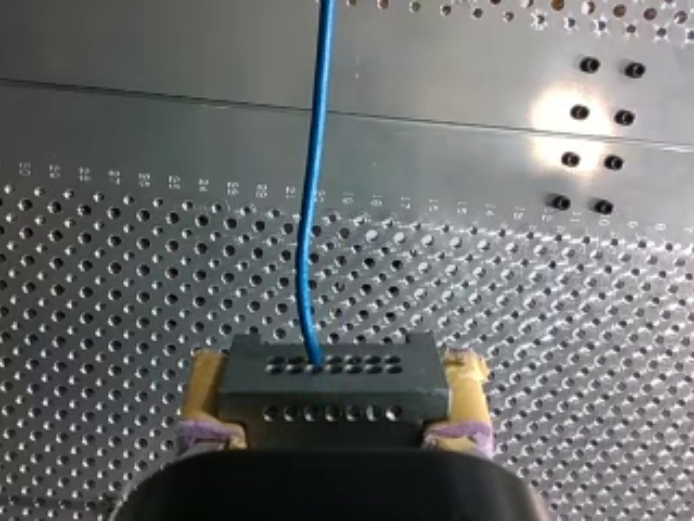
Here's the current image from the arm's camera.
Question: What's the range from the camera to the point at (98, 346)?
Answer: Relative to the camera, the point at (98, 346) sits at a depth of 19in.

Question: Depth reading at the point at (217, 129)?
Answer: Seen from the camera, the point at (217, 129) lies at a depth of 17in.

Question: If you stretched a string from the point at (623, 107) straight to the point at (50, 153), how long would it be?
Answer: The real-world distance between the point at (623, 107) and the point at (50, 153) is approximately 15in.

Question: Estimate the camera's range to the point at (623, 107).
Answer: The point at (623, 107) appears at a camera distance of 17in.

Question: Tell me the distance from the camera to the point at (348, 131).
Answer: The distance between the lens and the point at (348, 131) is 17in.

Question: What is the distance between the camera and the point at (322, 333)?
Answer: The point at (322, 333) is at a depth of 19in.

Question: Please report the distance between the lens and the point at (50, 153).
Answer: The point at (50, 153) sits 17in from the camera.

